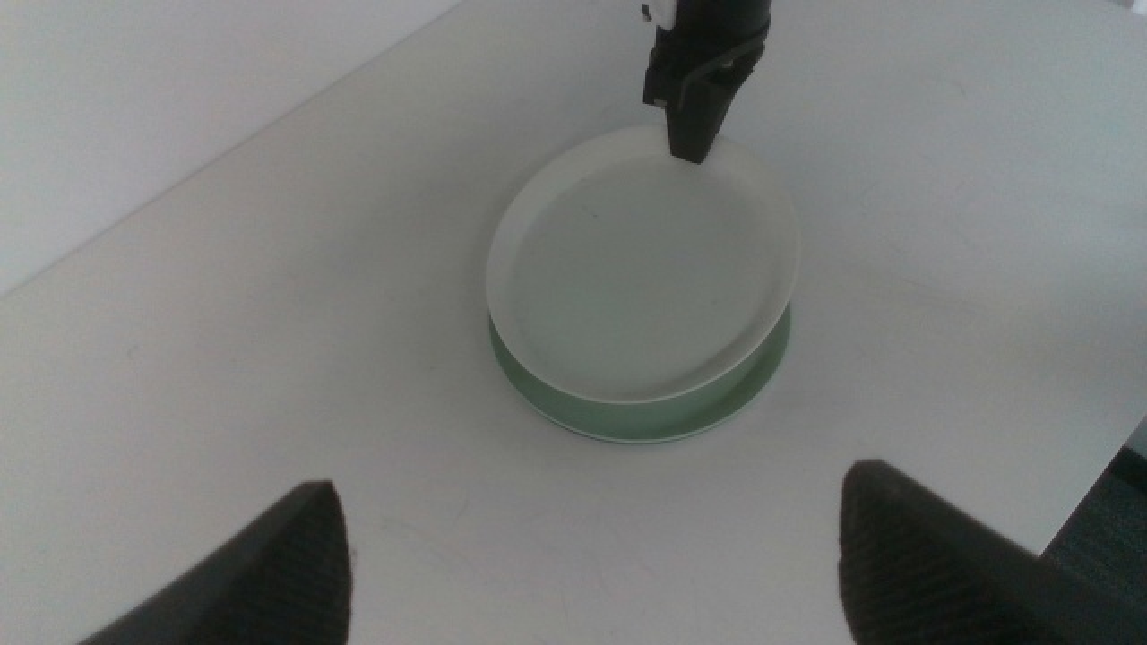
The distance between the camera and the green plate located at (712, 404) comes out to 19.2 in.
